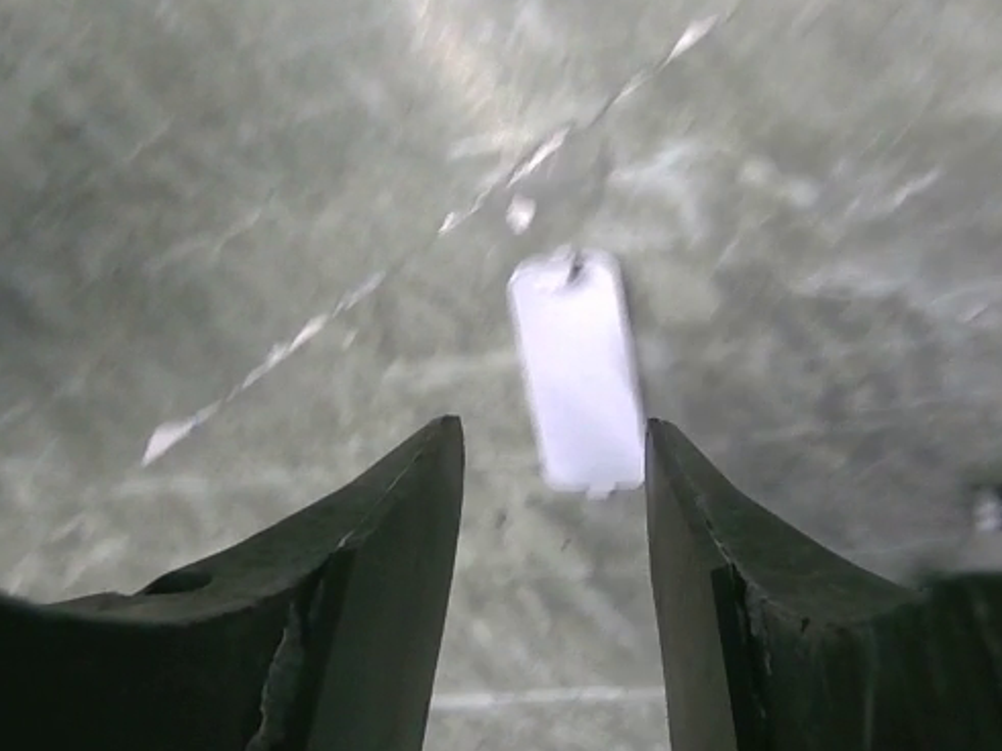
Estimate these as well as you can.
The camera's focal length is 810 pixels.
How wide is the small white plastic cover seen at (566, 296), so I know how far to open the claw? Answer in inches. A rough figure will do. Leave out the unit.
1
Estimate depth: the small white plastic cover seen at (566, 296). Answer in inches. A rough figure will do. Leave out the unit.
8
